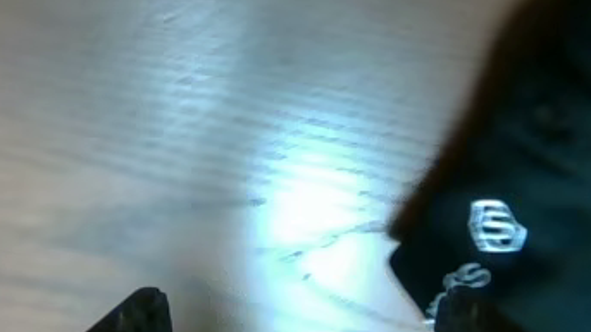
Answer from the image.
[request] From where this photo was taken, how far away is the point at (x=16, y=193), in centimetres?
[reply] 26.4 centimetres.
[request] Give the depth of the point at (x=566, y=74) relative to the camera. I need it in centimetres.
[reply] 20.7 centimetres.
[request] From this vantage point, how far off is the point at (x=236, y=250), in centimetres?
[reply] 28.3 centimetres.
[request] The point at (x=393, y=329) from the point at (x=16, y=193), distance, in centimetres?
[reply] 20.5 centimetres.
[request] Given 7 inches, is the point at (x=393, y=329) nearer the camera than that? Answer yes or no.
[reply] No.
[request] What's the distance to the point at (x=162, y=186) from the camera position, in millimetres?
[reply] 262 millimetres.
